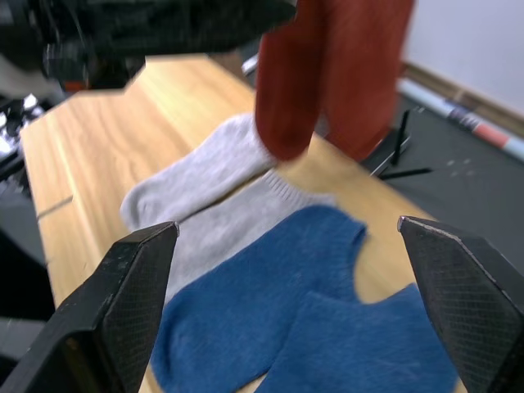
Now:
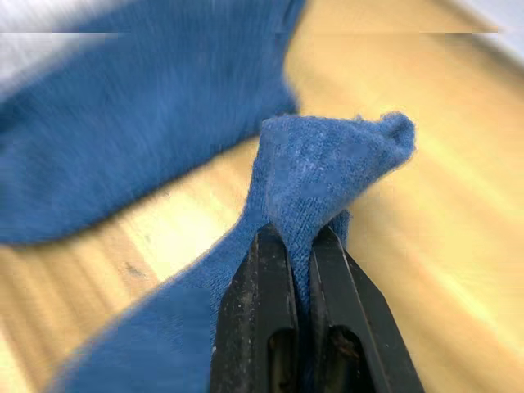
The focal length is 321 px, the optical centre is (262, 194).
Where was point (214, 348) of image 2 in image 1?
on the gripper
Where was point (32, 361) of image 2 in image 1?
out of view
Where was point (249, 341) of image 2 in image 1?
on the gripper
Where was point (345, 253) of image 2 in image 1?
on the gripper
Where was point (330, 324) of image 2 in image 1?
on the gripper
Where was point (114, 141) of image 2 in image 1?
[243, 321]
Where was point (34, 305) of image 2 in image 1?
out of view
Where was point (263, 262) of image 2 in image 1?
on the gripper
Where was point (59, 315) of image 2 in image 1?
out of view
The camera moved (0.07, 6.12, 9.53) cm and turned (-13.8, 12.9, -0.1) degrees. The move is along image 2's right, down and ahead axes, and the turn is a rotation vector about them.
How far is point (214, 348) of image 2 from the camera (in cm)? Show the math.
Same point in image 1: it moves with the camera, so can't triangulate
Depth ≈ 5.9 cm
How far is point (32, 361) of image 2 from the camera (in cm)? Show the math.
Same point in image 1: out of view, so can't triangulate
Depth ≈ 12.7 cm
